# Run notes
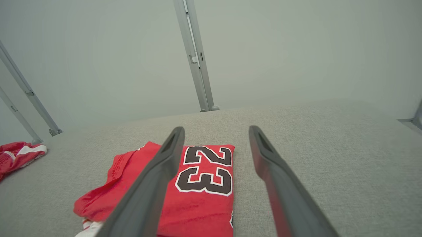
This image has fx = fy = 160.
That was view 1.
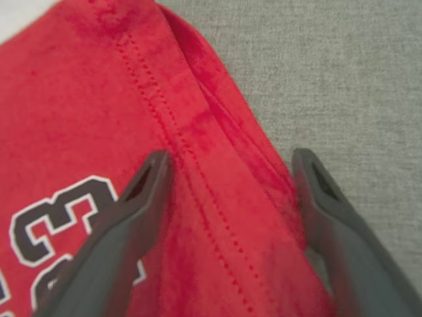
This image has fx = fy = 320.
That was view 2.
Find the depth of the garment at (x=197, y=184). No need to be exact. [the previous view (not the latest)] 22 cm
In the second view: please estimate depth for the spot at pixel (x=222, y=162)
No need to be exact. 12 cm
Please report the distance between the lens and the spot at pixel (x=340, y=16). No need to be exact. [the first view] 57 cm
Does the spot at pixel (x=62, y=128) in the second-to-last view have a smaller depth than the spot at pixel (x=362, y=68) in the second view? no
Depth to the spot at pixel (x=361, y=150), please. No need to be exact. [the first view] 26 cm
